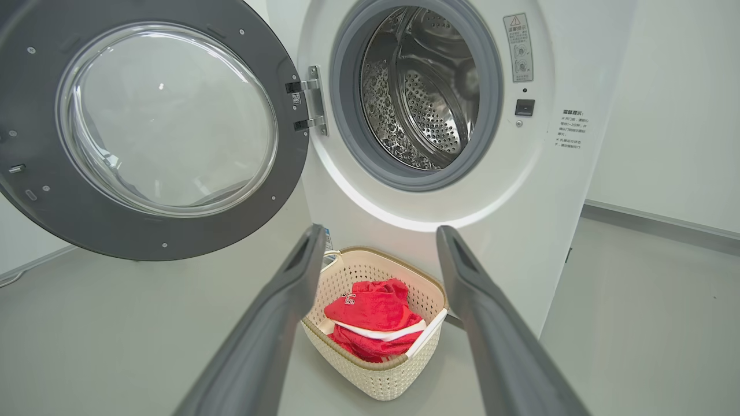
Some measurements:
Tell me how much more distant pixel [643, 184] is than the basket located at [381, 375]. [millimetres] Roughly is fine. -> Approximately 342mm.
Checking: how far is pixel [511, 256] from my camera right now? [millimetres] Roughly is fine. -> Approximately 467mm.
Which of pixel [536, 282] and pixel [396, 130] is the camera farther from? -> Pixel [396, 130].
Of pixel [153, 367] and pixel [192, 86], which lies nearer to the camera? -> Pixel [192, 86].
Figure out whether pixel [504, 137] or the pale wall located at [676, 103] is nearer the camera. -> Pixel [504, 137].
